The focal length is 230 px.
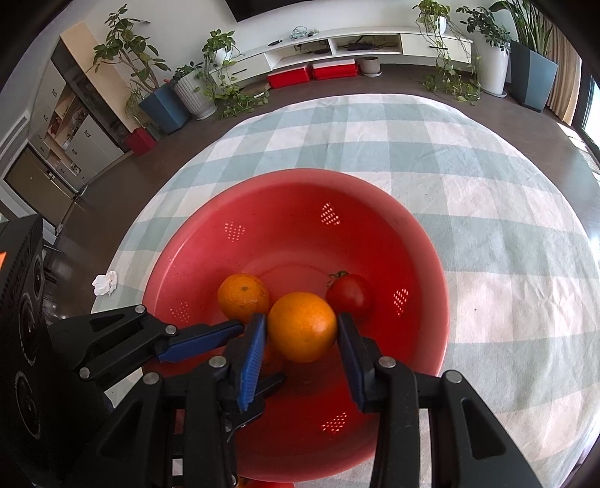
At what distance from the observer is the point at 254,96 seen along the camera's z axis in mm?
1532

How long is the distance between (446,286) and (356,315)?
0.197ft

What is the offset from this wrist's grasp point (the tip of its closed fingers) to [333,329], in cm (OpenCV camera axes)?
(1.5, -0.2, -1.8)

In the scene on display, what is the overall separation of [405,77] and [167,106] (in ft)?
7.020

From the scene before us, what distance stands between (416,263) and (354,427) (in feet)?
0.281

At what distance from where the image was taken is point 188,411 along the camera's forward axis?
5.3 centimetres

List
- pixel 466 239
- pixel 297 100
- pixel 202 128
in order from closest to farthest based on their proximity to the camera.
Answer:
pixel 466 239
pixel 297 100
pixel 202 128

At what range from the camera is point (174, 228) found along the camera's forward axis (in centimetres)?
26.1

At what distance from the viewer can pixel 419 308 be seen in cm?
10.0

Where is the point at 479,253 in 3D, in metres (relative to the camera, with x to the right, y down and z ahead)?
(0.144, -0.006, 0.144)

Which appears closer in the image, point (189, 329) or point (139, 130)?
point (189, 329)

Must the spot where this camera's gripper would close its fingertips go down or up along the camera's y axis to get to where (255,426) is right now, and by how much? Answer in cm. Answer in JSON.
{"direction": "down", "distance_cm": 6.5}

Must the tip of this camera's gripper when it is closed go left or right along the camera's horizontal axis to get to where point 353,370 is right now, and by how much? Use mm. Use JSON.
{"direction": "right", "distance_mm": 20}

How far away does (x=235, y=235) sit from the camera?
185mm

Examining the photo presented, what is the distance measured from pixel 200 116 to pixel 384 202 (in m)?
2.333

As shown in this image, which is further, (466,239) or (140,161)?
(140,161)

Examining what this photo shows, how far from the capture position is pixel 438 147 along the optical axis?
0.672 feet

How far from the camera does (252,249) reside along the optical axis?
0.634ft

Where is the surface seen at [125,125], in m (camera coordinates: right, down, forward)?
(-2.120, -1.638, 1.812)

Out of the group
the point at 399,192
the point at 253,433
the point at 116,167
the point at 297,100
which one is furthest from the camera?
the point at 116,167

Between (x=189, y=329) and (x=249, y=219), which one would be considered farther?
(x=249, y=219)

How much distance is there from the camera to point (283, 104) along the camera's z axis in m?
1.377

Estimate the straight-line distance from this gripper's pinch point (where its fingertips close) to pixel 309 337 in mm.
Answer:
24

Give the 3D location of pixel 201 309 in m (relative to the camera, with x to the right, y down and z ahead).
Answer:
(-0.082, 0.040, 0.175)

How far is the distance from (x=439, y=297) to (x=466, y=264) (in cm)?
8.3

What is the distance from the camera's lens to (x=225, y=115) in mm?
1570

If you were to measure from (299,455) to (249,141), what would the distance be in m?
0.362
